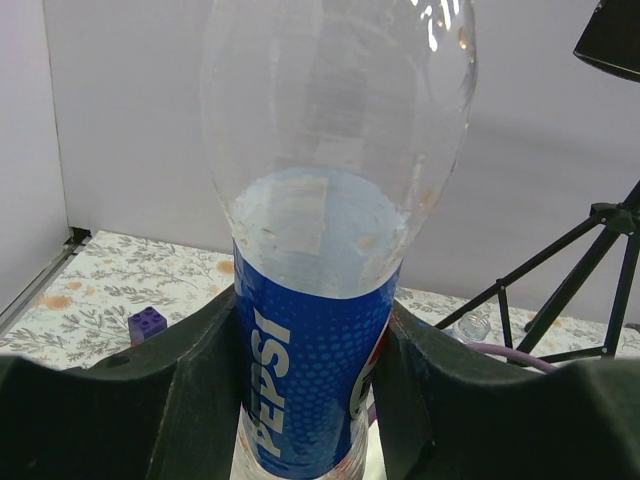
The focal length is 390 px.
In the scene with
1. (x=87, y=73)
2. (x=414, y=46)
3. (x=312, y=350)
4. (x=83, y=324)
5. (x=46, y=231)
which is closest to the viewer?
(x=414, y=46)

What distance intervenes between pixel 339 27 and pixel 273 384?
0.085m

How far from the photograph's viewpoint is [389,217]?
8.5cm

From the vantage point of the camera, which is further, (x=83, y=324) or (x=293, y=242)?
(x=83, y=324)

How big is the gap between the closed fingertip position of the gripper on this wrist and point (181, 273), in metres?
0.542

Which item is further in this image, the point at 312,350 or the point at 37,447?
the point at 312,350

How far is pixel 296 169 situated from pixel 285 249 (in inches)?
0.69

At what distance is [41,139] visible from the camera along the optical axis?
569mm

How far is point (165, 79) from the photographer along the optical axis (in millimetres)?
575

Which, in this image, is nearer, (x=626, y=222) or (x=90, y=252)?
(x=626, y=222)

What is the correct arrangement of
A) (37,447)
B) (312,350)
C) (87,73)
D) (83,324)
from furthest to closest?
(87,73), (83,324), (312,350), (37,447)

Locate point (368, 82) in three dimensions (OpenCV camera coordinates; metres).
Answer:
(0.010, -0.029, 0.071)

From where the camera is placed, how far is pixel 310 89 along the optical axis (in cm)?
7.1

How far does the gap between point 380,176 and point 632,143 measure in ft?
2.532

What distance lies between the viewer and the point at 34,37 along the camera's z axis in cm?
51.3

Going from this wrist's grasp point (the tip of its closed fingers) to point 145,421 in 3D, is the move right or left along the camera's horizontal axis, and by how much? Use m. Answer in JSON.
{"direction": "left", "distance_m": 0.023}

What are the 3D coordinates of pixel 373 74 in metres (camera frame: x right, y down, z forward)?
(0.011, -0.031, 0.071)

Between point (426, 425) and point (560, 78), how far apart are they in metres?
0.685

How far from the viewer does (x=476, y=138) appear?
2.065ft

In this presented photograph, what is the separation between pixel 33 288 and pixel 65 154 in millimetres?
217

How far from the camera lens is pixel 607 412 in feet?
0.103

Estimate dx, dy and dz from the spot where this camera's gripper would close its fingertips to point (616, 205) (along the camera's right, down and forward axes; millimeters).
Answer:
(370, -64, 320)

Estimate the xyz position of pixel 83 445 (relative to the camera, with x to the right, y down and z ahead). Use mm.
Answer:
(-28, 24, 47)

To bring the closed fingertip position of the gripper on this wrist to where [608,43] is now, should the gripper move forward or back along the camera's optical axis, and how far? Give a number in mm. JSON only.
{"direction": "forward", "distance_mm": 176}

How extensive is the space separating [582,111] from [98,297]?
788 mm

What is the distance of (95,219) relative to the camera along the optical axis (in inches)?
27.22

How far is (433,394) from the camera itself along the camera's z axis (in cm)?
6.4
